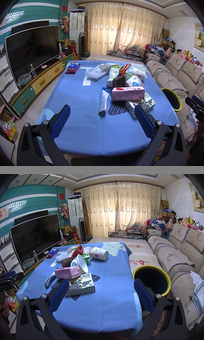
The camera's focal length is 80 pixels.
what is distance between the surface at [151, 41] and the surface at [118, 18]
~59.9in.
what is distance between the white tube located at [104, 102] and the pink carton located at [128, 95]
~3.6in.
what is distance between the surface at [130, 72] and the blue tablecloth located at [79, 96]
~15.1in.
what is distance between the surface at [115, 38] and the surface at [96, 95]
~113.9in.
what is distance between the surface at [123, 135] and the surface at [146, 97]
~7.2in.
I'd like the distance from the camera to the pink carton located at [128, 95].
~10.7in.
Need depth of the white tube located at [104, 102] from the camera.
~10.7in.
